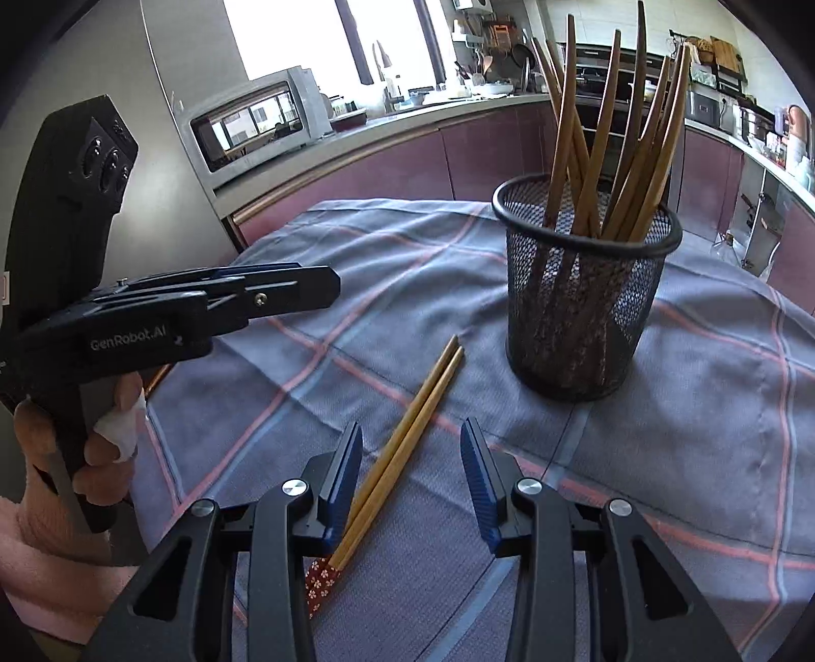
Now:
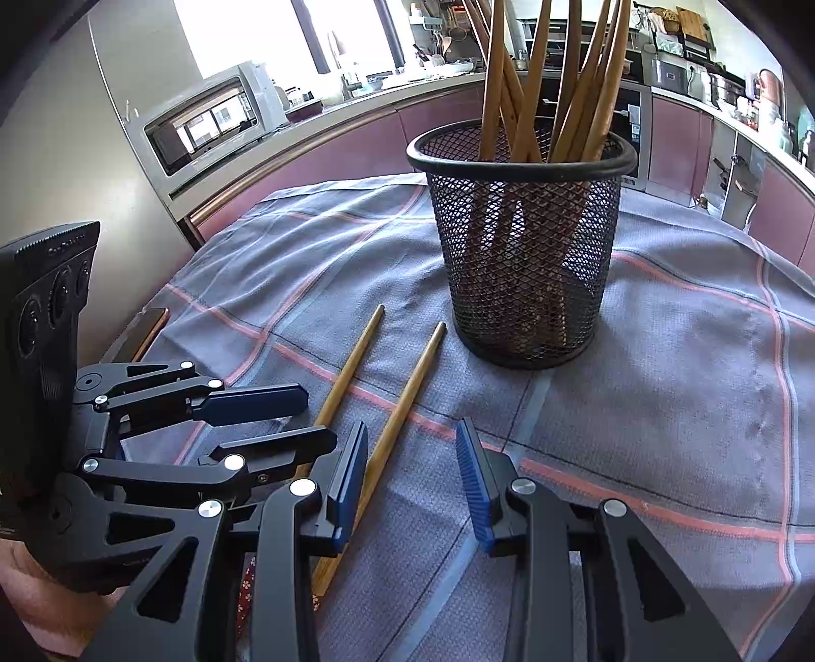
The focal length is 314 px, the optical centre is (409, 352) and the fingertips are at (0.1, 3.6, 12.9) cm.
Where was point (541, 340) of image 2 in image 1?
[585, 378]
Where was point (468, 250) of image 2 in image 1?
[529, 295]
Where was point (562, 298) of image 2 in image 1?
[605, 344]
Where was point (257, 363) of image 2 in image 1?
[316, 374]
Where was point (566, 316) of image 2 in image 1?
[607, 359]
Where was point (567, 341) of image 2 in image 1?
[605, 380]
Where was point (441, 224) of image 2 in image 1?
[508, 269]
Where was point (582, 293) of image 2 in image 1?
[622, 341]
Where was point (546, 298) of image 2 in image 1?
[593, 343]
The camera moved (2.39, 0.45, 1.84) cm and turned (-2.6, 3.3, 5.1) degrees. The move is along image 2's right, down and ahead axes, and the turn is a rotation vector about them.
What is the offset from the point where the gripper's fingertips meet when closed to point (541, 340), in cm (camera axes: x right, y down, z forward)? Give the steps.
Same point in image 1: (585, 378)
Lens distortion: too large to triangulate
Depth ≈ 12.8 cm
Right of the camera ≈ 5.7 cm
Down from the camera ≈ -0.5 cm
From the fingertips = (right, down, depth) − fingertips = (5.7, -0.5, 12.8) − (0.1, 3.6, 12.9) = (5.6, -4.1, -0.1) cm
If I closed now, would that point be between the fingertips? no
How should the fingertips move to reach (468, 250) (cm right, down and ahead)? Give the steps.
Same point in image 1: (529, 295)
Lens distortion: too large to triangulate
Depth ≈ 11.0 cm
Right of the camera ≈ 2.2 cm
Down from the camera ≈ -3.8 cm
From the fingertips = (right, down, depth) − fingertips = (2.2, -3.8, 11.0) − (0.1, 3.6, 12.9) = (2.1, -7.4, -1.9) cm
If I closed now, would that point be between the fingertips? no
